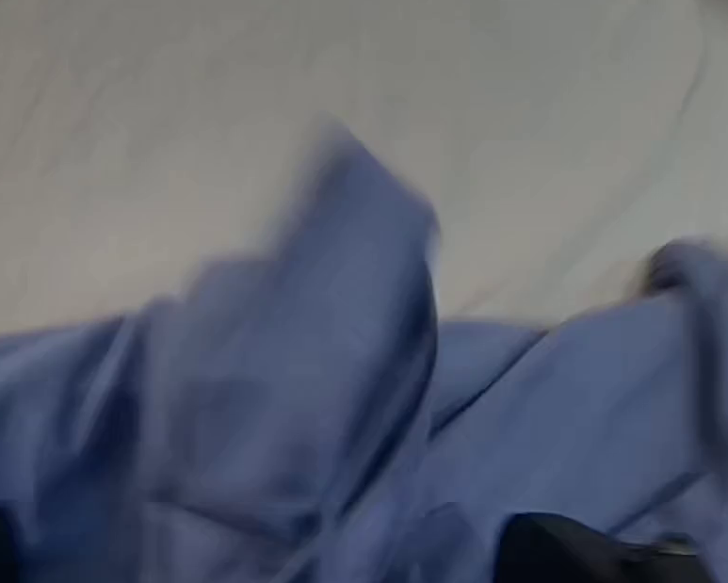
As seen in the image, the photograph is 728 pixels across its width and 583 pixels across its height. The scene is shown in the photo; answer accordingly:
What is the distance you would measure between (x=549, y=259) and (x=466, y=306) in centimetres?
4.9

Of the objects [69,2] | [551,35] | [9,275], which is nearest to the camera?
[9,275]

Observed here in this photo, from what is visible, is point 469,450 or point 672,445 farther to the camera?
point 672,445

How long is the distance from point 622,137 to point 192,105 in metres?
0.230

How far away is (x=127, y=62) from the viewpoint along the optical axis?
0.196m

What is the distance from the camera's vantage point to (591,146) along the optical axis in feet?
0.856

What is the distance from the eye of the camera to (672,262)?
9.26 inches

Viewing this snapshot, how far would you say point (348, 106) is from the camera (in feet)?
0.719

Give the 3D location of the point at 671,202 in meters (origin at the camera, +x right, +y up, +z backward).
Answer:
(0.169, 0.045, -0.263)

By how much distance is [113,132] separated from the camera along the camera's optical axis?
6.97 inches

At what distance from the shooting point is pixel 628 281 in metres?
0.224

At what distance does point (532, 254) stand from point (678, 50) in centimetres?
32.0

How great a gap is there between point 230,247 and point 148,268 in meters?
0.028

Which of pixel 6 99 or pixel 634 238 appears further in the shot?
pixel 634 238

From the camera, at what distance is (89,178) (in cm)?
16.5

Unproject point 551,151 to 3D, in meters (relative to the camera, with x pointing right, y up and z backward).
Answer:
(0.093, 0.066, -0.248)

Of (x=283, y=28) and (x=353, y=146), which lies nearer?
(x=353, y=146)

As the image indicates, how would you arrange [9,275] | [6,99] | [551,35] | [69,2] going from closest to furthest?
[9,275]
[6,99]
[69,2]
[551,35]

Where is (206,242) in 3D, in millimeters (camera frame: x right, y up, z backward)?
(-51, 16, -169)

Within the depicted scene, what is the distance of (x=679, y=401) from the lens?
0.649ft

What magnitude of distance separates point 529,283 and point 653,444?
8.0 cm

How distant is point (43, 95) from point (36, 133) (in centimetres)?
2.2

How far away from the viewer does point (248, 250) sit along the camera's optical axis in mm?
171
